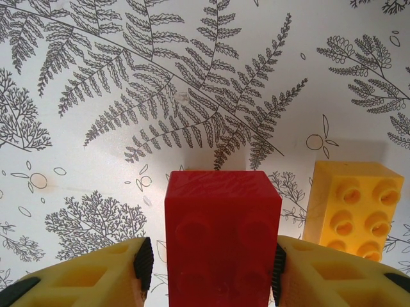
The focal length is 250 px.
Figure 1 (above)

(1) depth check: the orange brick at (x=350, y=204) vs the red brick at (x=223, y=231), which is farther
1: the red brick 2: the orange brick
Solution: 2
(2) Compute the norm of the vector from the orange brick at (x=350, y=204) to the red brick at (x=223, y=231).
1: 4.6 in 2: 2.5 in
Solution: 2
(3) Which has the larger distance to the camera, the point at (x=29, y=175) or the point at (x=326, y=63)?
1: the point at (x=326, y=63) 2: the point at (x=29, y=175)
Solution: 2
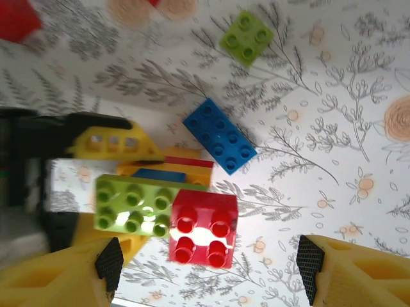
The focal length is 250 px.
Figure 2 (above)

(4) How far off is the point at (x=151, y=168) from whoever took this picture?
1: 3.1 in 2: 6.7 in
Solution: 2
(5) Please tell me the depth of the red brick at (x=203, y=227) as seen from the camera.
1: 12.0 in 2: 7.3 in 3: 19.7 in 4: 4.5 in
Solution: 4
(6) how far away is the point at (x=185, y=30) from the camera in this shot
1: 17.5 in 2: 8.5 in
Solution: 2
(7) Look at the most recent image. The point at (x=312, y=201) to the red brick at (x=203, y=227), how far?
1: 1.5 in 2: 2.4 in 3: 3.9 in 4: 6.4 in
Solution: 4
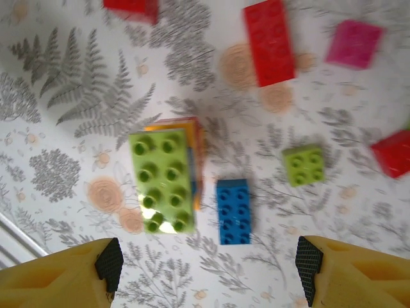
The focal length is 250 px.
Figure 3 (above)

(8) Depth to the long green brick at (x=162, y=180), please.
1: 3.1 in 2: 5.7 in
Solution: 2
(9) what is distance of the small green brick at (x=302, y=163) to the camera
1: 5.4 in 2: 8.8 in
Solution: 2
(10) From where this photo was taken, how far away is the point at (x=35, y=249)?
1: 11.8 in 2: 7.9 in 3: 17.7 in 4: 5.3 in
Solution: 1
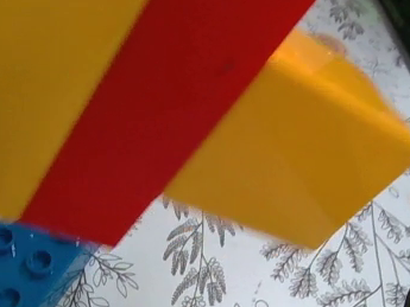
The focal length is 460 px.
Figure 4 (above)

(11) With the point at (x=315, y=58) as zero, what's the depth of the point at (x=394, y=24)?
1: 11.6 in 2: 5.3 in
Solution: 1
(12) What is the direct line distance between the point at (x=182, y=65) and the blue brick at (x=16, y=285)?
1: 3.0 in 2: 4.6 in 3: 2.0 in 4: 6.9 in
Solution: 2
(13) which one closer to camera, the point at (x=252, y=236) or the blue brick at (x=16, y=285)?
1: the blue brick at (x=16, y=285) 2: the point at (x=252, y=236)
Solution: 1
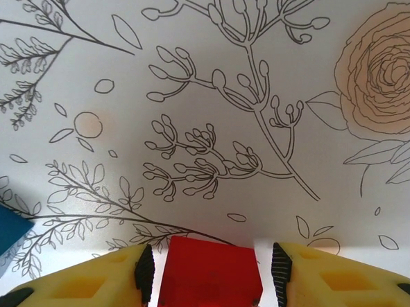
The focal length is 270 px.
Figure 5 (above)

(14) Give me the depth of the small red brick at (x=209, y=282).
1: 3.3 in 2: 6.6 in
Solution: 1
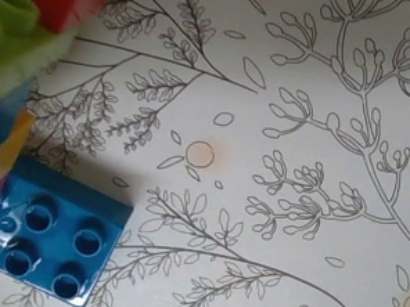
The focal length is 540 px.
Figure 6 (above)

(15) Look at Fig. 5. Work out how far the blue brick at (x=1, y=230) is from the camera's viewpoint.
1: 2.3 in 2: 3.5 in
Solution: 2
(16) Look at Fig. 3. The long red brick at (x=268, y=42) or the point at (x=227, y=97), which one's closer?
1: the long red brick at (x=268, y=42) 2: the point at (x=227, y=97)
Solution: 1
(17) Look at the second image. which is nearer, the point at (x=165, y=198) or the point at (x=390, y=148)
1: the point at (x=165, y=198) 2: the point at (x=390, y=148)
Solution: 1
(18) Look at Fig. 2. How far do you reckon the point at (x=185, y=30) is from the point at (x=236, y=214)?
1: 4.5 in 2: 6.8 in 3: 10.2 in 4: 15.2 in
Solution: 2
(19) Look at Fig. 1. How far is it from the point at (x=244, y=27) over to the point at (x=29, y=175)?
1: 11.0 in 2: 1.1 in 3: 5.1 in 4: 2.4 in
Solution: 3
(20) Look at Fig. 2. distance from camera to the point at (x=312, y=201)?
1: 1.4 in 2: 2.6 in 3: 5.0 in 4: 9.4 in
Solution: 4
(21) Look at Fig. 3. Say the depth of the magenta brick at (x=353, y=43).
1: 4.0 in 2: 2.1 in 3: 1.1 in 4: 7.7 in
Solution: 4
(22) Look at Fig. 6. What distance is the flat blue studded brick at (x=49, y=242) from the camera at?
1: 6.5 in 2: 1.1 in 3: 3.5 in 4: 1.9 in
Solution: 1
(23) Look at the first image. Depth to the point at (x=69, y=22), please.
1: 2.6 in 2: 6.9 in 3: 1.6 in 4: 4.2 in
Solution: 4
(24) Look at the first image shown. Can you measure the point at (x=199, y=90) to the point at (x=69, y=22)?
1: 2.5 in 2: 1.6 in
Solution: 1
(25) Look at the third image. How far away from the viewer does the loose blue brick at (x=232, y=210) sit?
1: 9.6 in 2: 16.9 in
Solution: 1
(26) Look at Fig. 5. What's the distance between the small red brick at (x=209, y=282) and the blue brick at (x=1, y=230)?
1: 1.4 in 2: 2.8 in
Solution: 2
